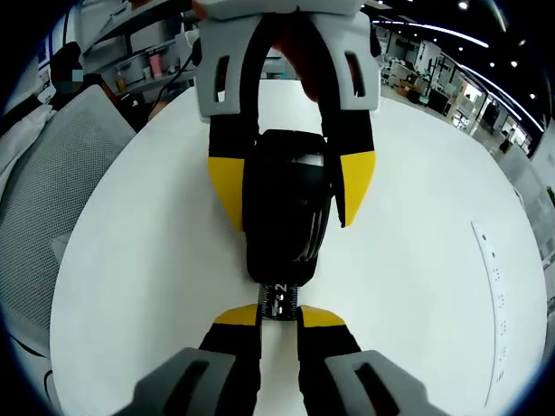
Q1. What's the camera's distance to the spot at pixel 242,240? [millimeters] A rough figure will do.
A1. 157 mm

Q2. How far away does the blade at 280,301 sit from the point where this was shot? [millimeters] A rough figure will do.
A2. 113 mm

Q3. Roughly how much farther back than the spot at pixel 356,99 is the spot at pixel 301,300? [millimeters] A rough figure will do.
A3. 50 mm

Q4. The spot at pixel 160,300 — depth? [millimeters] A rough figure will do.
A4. 120 mm

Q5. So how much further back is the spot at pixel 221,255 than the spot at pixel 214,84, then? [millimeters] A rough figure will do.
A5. 68 mm

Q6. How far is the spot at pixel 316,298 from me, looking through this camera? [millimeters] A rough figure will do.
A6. 129 mm

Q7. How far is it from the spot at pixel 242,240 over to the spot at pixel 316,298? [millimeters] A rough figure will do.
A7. 77 mm

